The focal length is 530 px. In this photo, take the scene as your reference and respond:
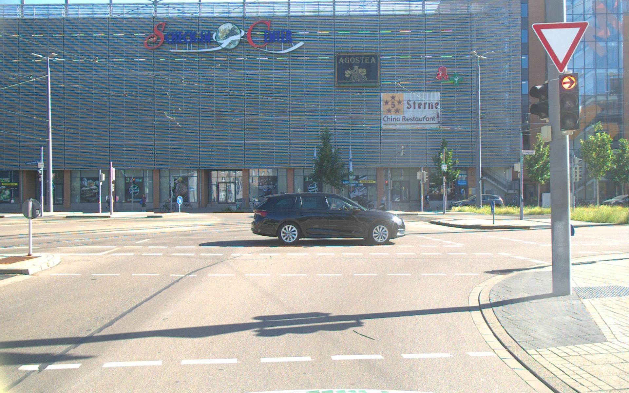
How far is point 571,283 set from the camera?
29.0ft

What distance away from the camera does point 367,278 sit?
969cm

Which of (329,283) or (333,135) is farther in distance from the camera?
(333,135)

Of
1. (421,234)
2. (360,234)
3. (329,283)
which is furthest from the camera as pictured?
(421,234)

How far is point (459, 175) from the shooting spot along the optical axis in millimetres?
62910

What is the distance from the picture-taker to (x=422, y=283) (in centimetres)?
943

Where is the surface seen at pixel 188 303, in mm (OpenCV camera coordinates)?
(-1824, 1454, 7347)

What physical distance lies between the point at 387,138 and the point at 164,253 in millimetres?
51678

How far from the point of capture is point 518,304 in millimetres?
7412

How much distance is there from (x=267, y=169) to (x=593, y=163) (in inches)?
1375

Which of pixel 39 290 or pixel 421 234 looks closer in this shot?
pixel 39 290

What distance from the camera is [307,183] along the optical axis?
2486 inches

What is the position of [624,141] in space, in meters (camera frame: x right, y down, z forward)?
(32.62, -5.26, 56.55)

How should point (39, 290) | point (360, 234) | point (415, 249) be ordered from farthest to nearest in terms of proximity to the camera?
1. point (360, 234)
2. point (415, 249)
3. point (39, 290)

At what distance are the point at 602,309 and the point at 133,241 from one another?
12.9m

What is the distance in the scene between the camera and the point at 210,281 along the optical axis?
9195 mm

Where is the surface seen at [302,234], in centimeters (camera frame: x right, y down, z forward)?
(-51, 115, 1527)

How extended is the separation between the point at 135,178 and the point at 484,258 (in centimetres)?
4723

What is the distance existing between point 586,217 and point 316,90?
40417 millimetres

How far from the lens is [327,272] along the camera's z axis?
10443 millimetres

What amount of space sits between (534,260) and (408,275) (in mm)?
4182

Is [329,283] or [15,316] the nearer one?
[15,316]

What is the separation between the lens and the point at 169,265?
35.7 feet
